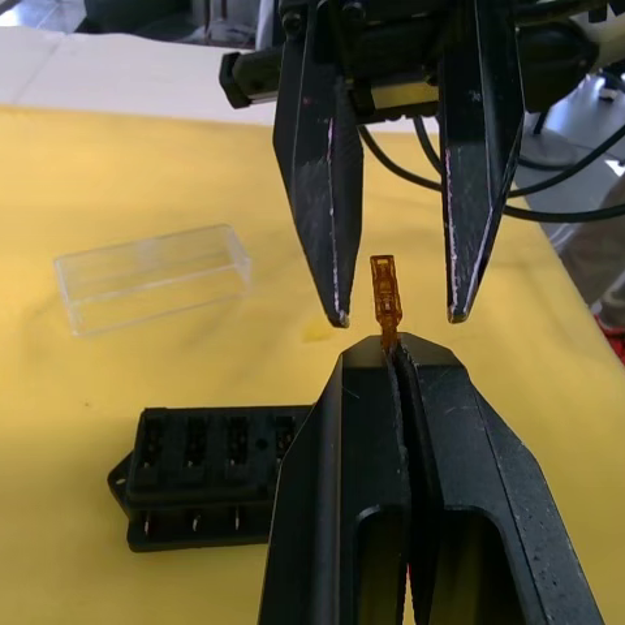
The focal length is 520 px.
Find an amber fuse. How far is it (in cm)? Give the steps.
Pixel: (386, 292)
Endpoints: (383, 256), (391, 347)
Size in pixels = √((391 − 383)² + (347 − 256)²) = 91 px
True size ≈ 1.6 cm
Distance = focal length × true size ÷ size in pixels = 520 × 1.6 ÷ 91 = 9.1 cm
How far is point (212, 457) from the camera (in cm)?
17.3
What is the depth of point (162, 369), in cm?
23.4
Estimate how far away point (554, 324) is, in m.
0.306
